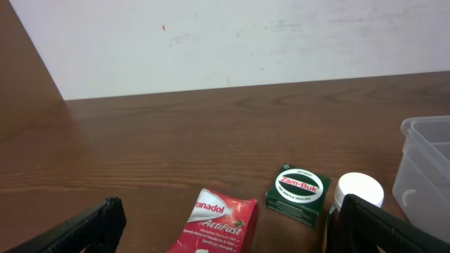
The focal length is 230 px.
Between the red Panadol packet and the green Zam-Buk box, the one lying at greater depth is the green Zam-Buk box.
To grasp the green Zam-Buk box, the gripper must open about 5.9cm.
